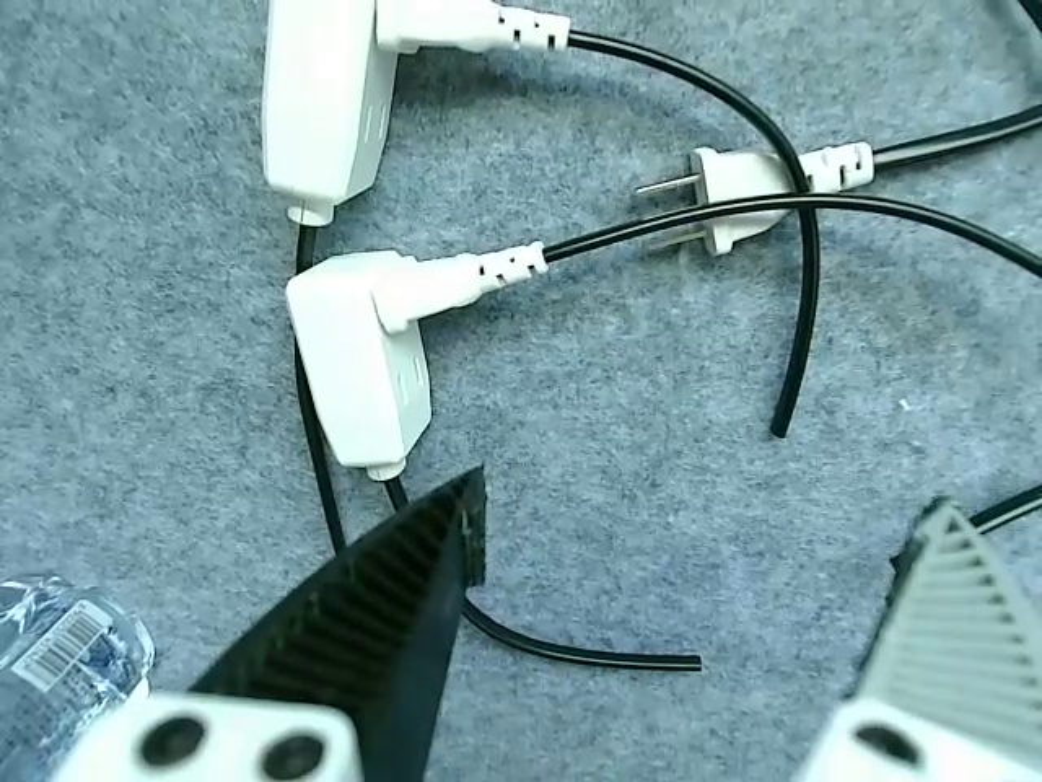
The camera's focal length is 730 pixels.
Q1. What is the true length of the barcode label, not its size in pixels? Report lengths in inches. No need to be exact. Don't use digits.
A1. One inch.

